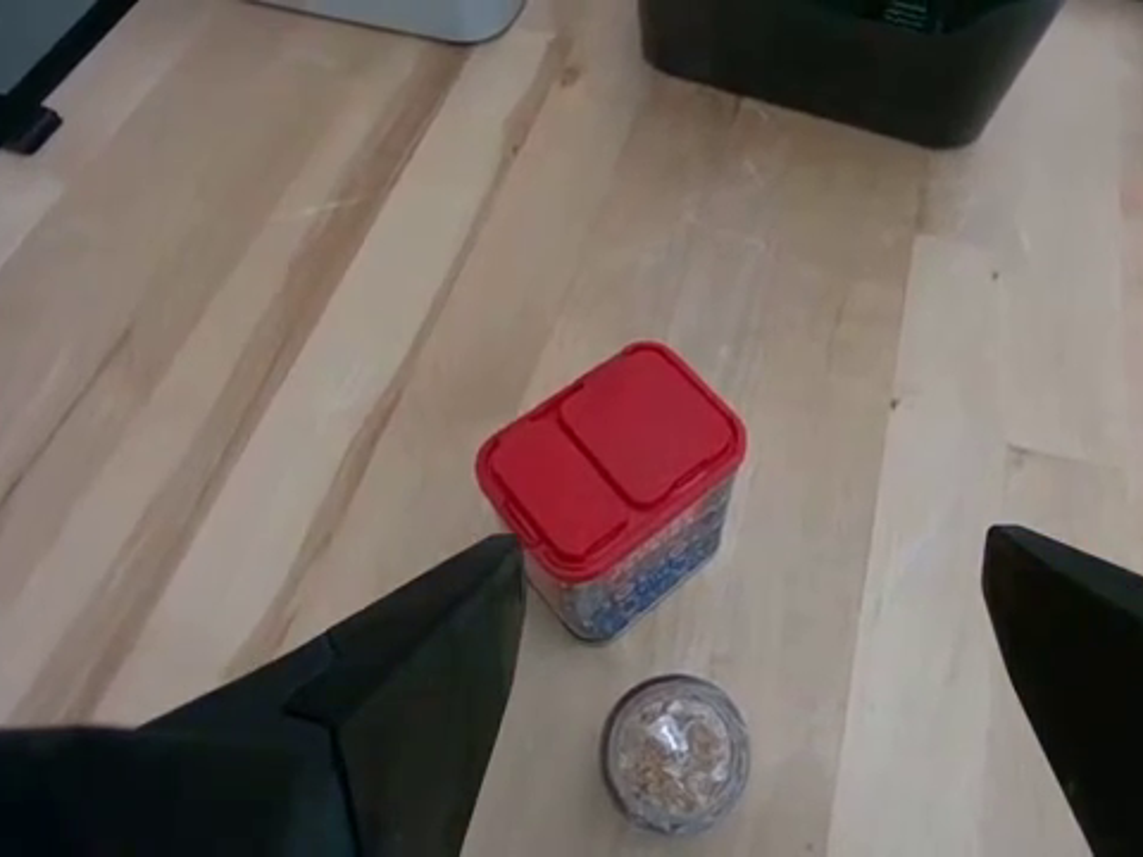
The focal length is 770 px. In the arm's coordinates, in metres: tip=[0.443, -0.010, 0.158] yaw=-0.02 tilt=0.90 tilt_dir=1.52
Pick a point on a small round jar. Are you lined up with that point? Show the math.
Small round jar: pixel (679, 751)
Where the gripper would land, going straight down: (701, 711)
Offset right in the picture ~ -0.006 m
Offset up in the picture ~ -0.010 m
Picture right, in the arm's axes = (cos(yaw), sin(yaw)) = (cos(-0.02), sin(-0.02)) = (1.000, -0.020)
Picture up, in the arm's axes = (-sin(yaw), cos(yaw)) = (0.020, 1.000)
Move = offset right * picture right + offset up * picture up = -0.006 * (1.000, -0.020) + (-0.010) * (0.020, 1.000) = (-0.006, -0.010) m
Goal = tip + move = (0.443, -0.010) + (-0.006, -0.010) = (0.437, -0.020) m
Length of the move = sqrt((-0.006)**2 + (-0.010)**2) = 0.012 m
Lined up (within 0.02 m)? 0.012 < 0.02, so yes
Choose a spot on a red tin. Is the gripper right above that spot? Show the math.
Red tin: pixel (613, 486)
Where the gripper would land, going straight down: (701, 711)
Offset right in the picture ~ -0.024 m
Offset up in the picture ~ 0.050 m
Picture right, in the arm's axes = (cos(yaw), sin(yaw)) = (cos(-0.02), sin(-0.02)) = (1.000, -0.020)
Picture up, in the arm's axes = (-sin(yaw), cos(yaw)) = (0.020, 1.000)
Move = offset right * picture right + offset up * picture up = -0.024 * (1.000, -0.020) + 0.050 * (0.020, 1.000) = (-0.023, 0.050) m
Goal = tip + move = (0.443, -0.010) + (-0.023, 0.050) = (0.420, 0.040) m
Length of the move = sqrt((-0.023)**2 + 0.050**2) = 0.055 m
Lined up (within 0.02 m)? 0.055 >= 0.02, so no
